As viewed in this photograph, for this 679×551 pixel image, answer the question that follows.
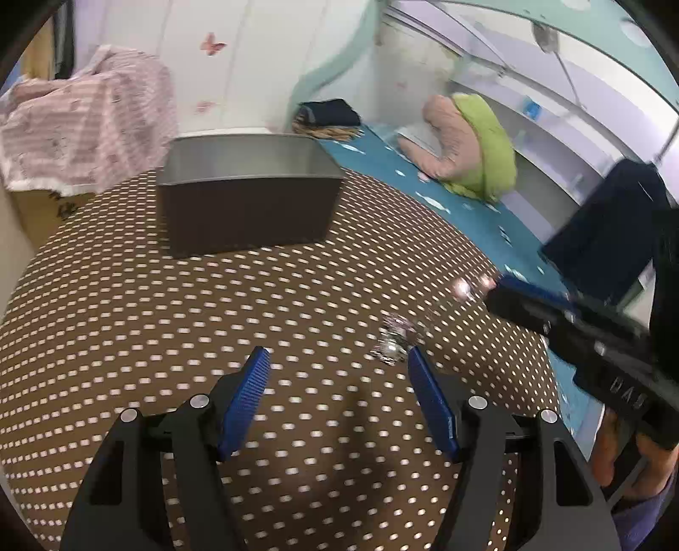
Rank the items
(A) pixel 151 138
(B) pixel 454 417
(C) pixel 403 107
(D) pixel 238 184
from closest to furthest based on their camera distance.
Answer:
1. (B) pixel 454 417
2. (D) pixel 238 184
3. (A) pixel 151 138
4. (C) pixel 403 107

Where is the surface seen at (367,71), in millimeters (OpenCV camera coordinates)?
(167, -1324, 1234)

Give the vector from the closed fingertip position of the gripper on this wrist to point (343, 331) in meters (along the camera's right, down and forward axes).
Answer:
(0.002, -0.001, 0.055)

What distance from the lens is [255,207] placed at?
0.593 ft

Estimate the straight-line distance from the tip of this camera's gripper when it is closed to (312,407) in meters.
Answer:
0.044

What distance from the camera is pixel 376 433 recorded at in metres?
0.142

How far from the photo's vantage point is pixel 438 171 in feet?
4.067

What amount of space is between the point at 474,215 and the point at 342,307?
122.3 centimetres

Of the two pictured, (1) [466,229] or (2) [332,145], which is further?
(2) [332,145]

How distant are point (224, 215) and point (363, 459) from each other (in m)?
0.187

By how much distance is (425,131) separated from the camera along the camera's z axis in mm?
1293

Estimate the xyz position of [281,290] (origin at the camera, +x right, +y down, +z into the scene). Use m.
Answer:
(-0.044, 0.004, 0.193)

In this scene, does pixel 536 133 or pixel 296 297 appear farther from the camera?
pixel 536 133

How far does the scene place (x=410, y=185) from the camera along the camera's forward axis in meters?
1.128

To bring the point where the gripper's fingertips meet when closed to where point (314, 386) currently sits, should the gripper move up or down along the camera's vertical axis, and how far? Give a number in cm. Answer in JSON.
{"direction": "down", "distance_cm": 2.8}

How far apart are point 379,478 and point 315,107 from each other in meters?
1.478

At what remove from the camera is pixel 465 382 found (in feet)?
0.600

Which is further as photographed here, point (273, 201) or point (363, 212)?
point (363, 212)

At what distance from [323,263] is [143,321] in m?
0.151

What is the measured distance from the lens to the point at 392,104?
1501 mm

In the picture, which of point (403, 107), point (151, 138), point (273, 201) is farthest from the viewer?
point (403, 107)

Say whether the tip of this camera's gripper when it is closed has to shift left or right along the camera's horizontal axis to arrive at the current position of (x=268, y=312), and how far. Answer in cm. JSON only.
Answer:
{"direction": "left", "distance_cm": 5.0}

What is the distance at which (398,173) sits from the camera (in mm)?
1190

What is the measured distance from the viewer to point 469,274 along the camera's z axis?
11.01 inches

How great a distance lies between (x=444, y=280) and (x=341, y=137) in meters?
1.276

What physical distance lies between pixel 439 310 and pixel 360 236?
109 millimetres

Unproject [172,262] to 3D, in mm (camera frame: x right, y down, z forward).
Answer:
(-135, -18, 178)
